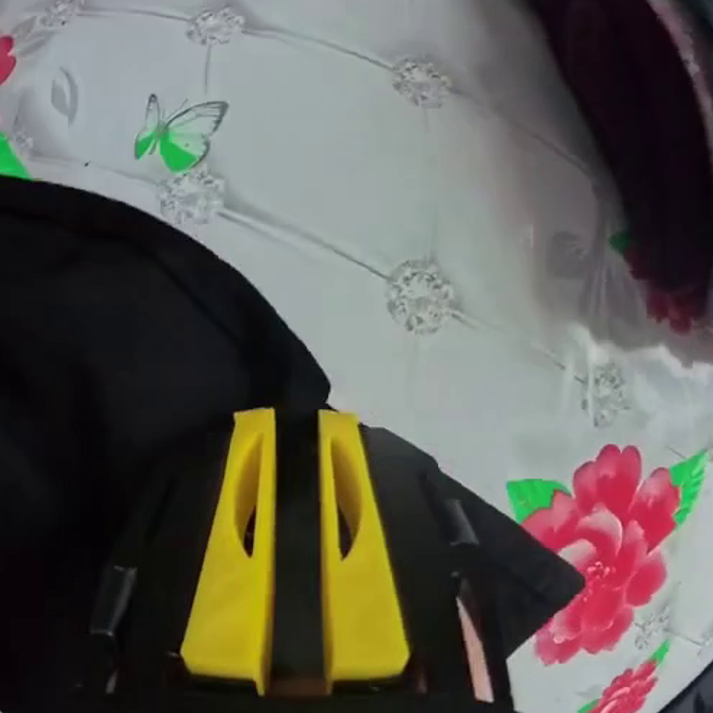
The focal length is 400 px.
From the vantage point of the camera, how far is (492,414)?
21.5 centimetres

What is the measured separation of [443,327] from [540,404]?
0.235ft

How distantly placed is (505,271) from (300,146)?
12.6 centimetres

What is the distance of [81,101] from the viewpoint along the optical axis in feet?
0.61

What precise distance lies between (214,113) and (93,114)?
0.08 m

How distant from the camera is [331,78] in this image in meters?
0.20

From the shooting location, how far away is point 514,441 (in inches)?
8.55

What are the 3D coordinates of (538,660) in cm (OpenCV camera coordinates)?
(14.1, 20.4, 22.4)

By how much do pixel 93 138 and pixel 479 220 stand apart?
220mm

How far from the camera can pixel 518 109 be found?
0.724ft

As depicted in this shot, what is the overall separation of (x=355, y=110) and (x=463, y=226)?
0.09m

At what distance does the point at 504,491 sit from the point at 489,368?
69 mm

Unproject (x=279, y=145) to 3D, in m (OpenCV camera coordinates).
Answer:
(-0.036, -0.113, 0.200)

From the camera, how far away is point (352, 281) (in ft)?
0.67

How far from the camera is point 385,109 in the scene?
0.21m

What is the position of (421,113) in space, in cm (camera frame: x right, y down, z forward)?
(4.1, -13.7, 21.2)

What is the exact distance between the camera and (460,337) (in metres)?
0.21

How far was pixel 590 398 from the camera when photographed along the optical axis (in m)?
0.23
